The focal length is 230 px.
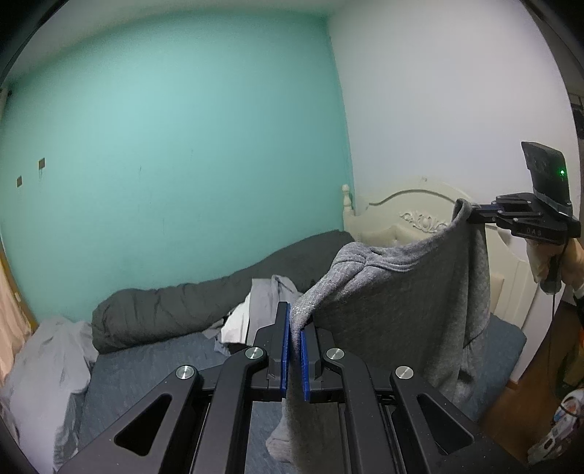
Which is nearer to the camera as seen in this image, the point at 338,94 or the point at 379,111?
the point at 379,111

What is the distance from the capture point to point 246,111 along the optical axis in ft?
3.98

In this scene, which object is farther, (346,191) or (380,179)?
(346,191)

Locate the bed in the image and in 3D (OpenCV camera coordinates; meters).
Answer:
(153,368), at (-0.668, 0.577, 0.817)

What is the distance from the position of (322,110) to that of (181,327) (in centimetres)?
169.9

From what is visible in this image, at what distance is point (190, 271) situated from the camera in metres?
1.33

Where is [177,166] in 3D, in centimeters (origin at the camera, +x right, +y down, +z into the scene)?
(-67.5, -48.8, 113.3)

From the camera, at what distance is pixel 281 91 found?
1263 millimetres

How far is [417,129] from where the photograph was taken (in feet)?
3.25

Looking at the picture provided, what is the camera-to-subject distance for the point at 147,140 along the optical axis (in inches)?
39.38

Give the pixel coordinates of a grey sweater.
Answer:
[409, 292]

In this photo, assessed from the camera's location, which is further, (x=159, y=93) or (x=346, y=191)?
(x=346, y=191)

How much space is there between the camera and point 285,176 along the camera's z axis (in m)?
1.45

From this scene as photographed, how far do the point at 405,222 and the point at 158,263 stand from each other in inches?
60.36

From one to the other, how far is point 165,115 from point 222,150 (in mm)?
438

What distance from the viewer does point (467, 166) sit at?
2.602 ft

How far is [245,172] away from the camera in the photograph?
1330 millimetres

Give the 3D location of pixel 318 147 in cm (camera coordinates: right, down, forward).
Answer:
(18.4, -72.8, 149.5)

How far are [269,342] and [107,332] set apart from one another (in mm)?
1298
